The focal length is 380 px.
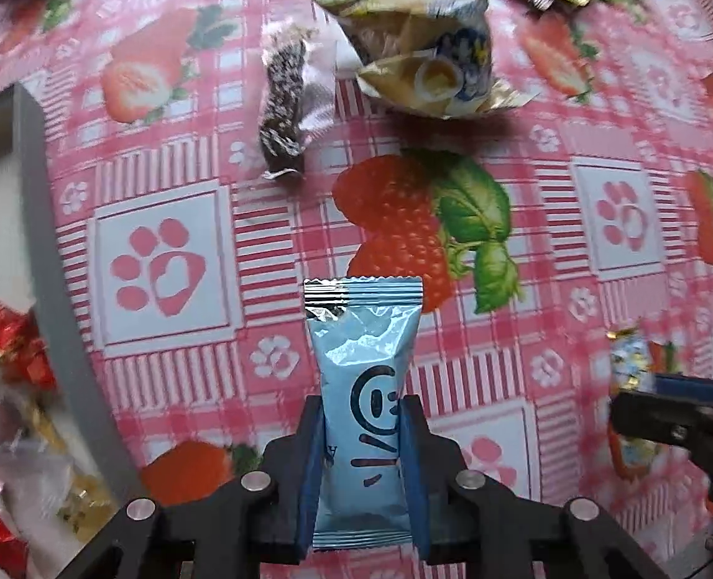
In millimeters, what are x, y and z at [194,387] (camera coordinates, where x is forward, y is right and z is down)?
(146, -68, 40)

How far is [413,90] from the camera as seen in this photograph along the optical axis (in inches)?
5.39

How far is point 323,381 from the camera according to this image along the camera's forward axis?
10.6cm

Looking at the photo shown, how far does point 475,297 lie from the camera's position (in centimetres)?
16.5

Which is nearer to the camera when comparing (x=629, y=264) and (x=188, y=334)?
(x=188, y=334)

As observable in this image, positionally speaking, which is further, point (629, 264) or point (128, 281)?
point (629, 264)

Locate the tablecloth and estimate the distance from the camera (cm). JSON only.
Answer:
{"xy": [557, 237], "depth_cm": 17.4}

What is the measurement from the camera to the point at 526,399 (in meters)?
0.16

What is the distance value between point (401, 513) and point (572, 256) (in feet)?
0.49

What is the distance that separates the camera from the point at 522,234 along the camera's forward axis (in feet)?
0.56

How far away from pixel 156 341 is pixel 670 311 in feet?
0.94

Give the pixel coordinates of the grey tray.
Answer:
[41, 187]

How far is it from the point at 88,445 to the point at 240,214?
0.11m

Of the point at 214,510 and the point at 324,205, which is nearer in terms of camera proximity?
the point at 214,510

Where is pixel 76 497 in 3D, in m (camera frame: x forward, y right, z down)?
(0.113, -0.122, 0.087)

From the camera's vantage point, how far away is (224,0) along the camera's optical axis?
16.8 centimetres

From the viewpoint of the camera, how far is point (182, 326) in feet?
0.49

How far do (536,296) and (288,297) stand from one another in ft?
0.38

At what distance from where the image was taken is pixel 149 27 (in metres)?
0.16
